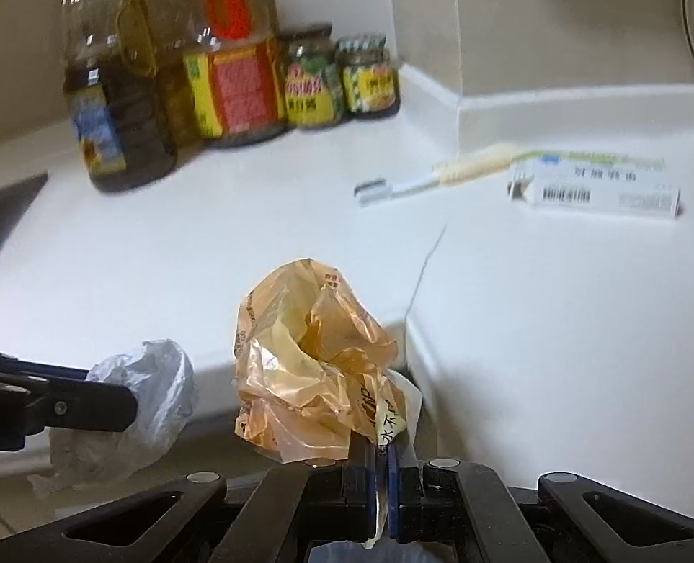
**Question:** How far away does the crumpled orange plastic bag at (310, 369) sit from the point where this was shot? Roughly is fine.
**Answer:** 0.14 m

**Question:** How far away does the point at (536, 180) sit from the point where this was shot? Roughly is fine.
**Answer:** 0.40 m

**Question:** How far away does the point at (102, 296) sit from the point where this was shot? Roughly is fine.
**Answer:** 0.39 m

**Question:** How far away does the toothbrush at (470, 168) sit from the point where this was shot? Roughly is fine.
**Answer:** 0.47 m

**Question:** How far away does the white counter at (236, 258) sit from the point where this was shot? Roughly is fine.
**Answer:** 0.40 m

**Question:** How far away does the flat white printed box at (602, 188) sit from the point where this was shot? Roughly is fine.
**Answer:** 0.38 m

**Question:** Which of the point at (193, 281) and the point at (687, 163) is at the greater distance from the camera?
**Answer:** the point at (687, 163)

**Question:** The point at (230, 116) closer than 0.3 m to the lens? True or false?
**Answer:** false

